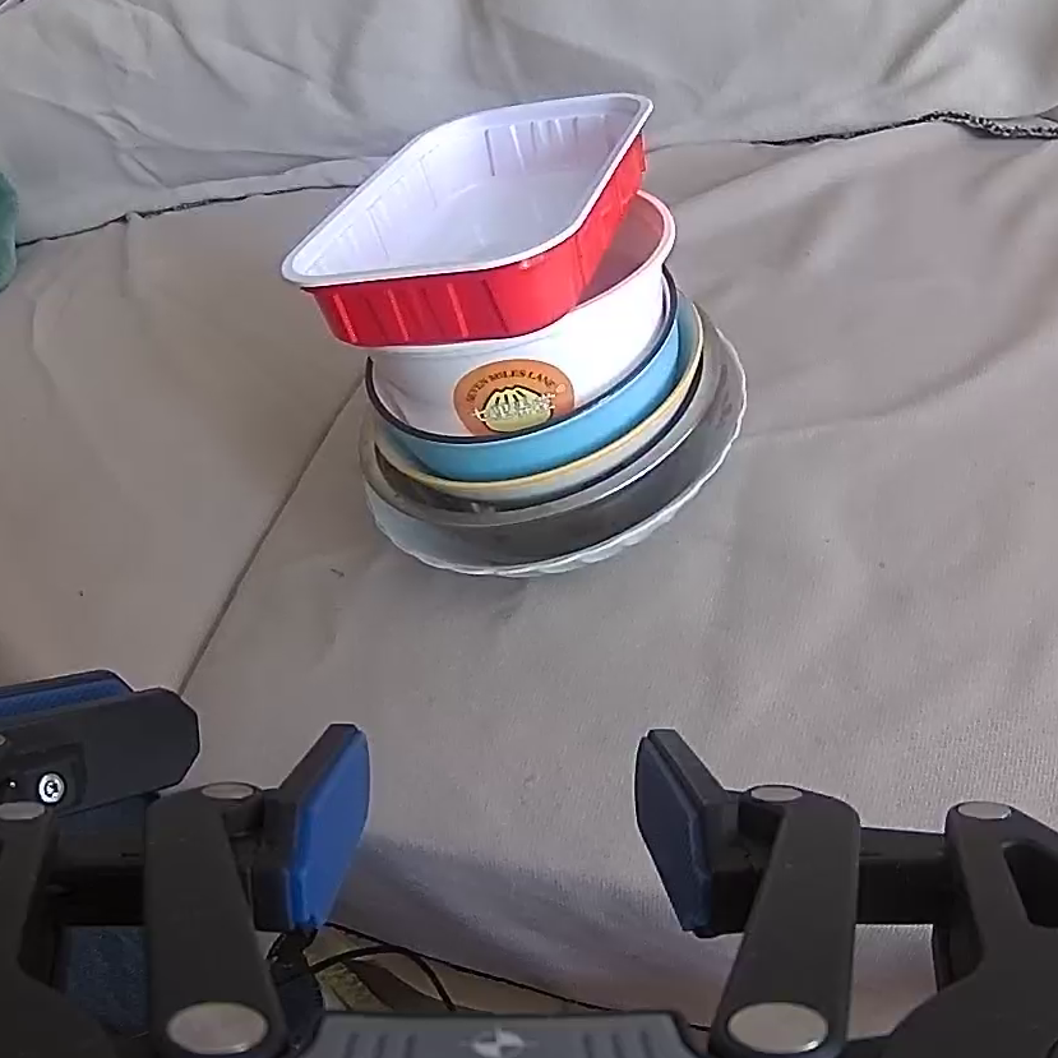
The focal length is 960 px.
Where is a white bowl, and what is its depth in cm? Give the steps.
Pixel: (503, 386)
Edges: (402, 422), (662, 269)
Size in the image = √((662 - 402)² + (422 - 269)²) = 302 px
True size ≈ 12.0 cm
Depth = focal length · true size / size in the image = 960 · 12.0 / 302 = 38.1 cm
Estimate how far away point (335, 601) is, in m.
0.470
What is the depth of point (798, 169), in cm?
60.1
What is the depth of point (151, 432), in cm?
62.3
